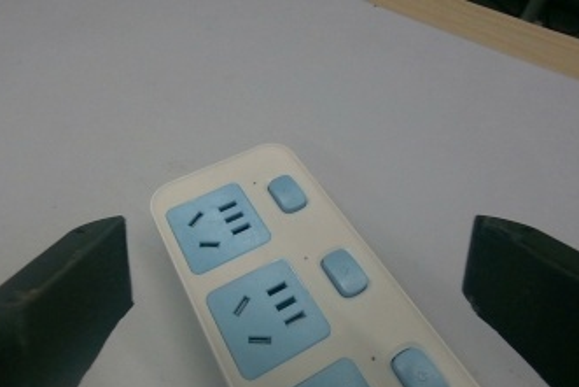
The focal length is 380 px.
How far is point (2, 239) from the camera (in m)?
0.188
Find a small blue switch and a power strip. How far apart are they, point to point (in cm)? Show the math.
Small blue switch: pixel (286, 191), depth ≈ 16.4 cm
Power strip: pixel (329, 349), depth ≈ 12.7 cm
Difference across the image ≈ 5.6 cm
Depth difference = 16.4 − 12.7 = 3.7 cm
Total distance = √(difference across the image² + depth difference²) = √(5.6² + 3.7²) = 6.7 cm
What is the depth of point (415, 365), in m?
0.122
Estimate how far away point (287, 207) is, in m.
0.159
